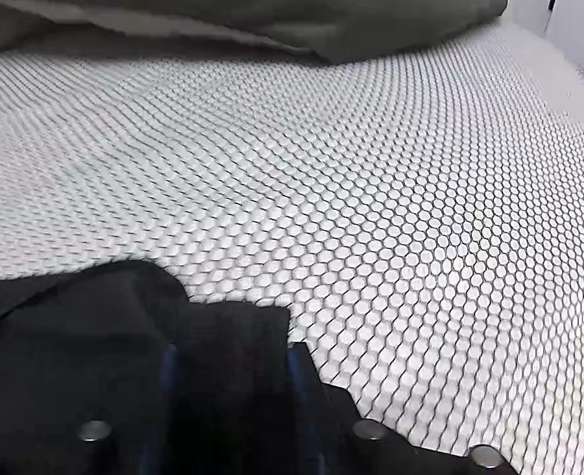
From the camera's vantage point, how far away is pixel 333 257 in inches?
8.48

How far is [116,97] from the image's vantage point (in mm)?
315

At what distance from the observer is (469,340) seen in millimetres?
190

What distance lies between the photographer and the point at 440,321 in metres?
0.196

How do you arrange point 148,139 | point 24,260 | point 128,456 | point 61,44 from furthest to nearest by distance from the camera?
point 61,44 → point 148,139 → point 24,260 → point 128,456

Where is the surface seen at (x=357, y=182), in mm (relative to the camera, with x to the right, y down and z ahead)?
(43, -35, 256)

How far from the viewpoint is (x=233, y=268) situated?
20.9 centimetres

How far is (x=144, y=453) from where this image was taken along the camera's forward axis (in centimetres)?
6.6

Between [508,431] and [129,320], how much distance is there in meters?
0.188

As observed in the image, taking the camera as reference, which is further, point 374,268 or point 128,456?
point 374,268

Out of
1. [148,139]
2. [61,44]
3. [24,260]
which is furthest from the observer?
[61,44]

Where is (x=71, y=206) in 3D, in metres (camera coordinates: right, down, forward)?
(-0.143, -0.021, 0.231)

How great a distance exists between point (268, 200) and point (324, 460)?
0.182m

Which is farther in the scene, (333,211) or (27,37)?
(27,37)

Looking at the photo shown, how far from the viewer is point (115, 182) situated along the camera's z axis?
0.811 ft

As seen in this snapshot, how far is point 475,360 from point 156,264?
6.87 inches

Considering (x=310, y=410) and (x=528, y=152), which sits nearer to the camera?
(x=310, y=410)

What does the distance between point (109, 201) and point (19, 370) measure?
4.99 inches

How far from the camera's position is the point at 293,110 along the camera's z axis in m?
0.310

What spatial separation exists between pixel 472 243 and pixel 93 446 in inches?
9.05

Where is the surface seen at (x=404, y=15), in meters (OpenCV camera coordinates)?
(0.129, -0.234, 0.368)

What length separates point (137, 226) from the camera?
8.78 inches

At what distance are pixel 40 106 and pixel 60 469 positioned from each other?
14.20 inches
